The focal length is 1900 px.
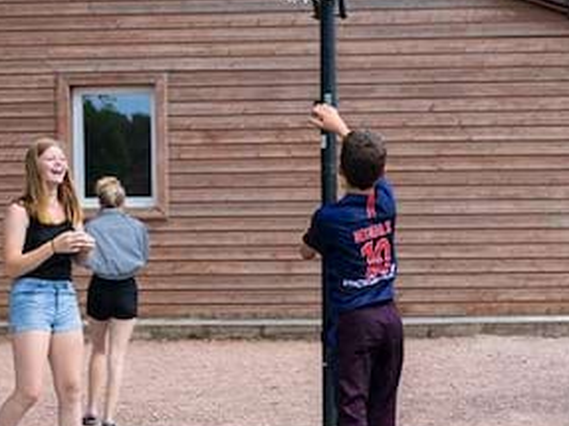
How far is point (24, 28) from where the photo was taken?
19449 mm

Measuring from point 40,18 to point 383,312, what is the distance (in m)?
12.0

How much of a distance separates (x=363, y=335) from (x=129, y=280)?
4420mm

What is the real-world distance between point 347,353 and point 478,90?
37.6 feet

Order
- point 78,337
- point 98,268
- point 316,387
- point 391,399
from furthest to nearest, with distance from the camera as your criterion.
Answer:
point 316,387, point 98,268, point 78,337, point 391,399

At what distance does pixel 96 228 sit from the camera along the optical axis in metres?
12.1

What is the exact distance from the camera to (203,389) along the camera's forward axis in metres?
14.9

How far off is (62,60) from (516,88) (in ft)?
15.2

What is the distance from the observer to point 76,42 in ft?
63.7

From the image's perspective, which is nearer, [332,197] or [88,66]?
[332,197]

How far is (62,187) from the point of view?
9693 mm

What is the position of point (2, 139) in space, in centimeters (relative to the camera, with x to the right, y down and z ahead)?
(-288, -75, 1950)

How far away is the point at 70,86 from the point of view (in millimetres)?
19403

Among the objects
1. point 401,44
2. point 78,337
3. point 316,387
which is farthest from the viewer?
point 401,44

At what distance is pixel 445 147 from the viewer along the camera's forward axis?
62.8ft

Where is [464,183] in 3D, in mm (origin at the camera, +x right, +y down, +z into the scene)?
(1825, -300, 19142)

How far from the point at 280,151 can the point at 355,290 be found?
1134cm

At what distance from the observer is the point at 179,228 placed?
1933cm

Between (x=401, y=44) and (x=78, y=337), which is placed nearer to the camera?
(x=78, y=337)

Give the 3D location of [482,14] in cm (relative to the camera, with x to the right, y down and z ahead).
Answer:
(200, -200, 1906)

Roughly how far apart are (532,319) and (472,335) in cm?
62

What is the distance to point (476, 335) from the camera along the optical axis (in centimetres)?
1888

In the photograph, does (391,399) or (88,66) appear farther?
(88,66)
